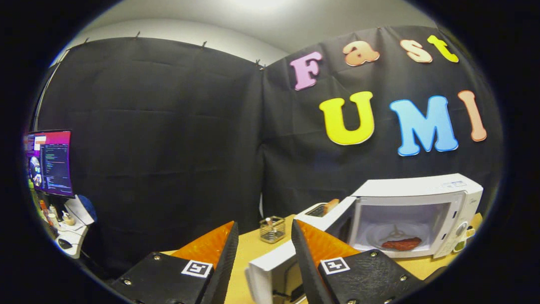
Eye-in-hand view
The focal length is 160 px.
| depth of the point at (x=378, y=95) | 661 mm |
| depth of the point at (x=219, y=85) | 987 mm |
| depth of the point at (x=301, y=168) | 964 mm |
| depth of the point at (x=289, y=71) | 1112 mm |
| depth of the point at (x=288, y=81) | 1109 mm |
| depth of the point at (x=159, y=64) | 702 mm |
